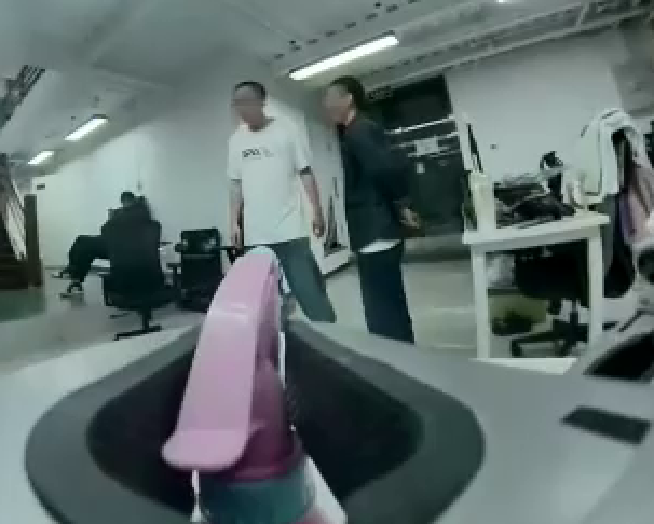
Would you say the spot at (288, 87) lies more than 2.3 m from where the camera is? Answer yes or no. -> Yes.
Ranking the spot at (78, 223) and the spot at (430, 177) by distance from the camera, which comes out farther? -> The spot at (430, 177).
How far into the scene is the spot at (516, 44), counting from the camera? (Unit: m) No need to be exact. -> 3.5 m.
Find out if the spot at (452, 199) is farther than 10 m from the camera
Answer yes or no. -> No.
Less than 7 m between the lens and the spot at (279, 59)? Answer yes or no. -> Yes.
